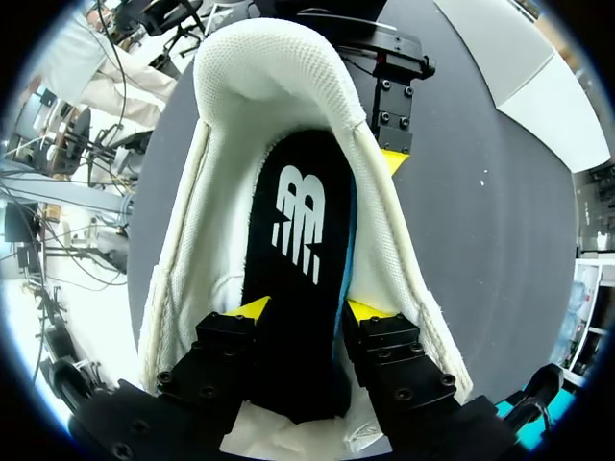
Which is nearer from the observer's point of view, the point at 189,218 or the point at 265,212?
the point at 189,218

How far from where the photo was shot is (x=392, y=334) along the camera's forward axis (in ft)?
0.23

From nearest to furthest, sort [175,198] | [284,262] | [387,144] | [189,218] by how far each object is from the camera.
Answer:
[189,218]
[387,144]
[284,262]
[175,198]

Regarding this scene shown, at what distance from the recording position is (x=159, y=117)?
16.9 centimetres

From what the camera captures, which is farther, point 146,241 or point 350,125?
point 146,241

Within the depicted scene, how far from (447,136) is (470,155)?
0.03m

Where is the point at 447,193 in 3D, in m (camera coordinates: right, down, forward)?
(0.113, -0.026, 0.135)

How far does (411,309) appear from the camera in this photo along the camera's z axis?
79mm

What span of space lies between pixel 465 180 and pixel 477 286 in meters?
0.09

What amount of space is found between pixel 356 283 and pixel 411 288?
35 mm

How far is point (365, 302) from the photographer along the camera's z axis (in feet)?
0.34

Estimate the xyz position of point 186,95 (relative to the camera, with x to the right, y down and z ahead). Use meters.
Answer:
(-0.137, -0.148, 0.165)

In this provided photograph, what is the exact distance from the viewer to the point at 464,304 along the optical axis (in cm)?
12.6

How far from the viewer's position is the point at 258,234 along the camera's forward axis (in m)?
0.13

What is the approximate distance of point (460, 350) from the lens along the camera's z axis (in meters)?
0.12

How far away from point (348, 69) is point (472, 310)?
25.1 centimetres

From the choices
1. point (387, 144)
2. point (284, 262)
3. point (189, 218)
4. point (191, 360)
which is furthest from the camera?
point (284, 262)

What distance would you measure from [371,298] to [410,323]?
0.03 metres

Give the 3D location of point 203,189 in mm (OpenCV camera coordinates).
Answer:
(-45, -16, 79)

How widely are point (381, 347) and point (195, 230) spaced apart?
0.309 ft

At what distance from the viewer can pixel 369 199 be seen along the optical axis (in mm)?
82

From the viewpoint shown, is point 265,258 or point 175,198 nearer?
point 265,258

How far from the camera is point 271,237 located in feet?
0.42
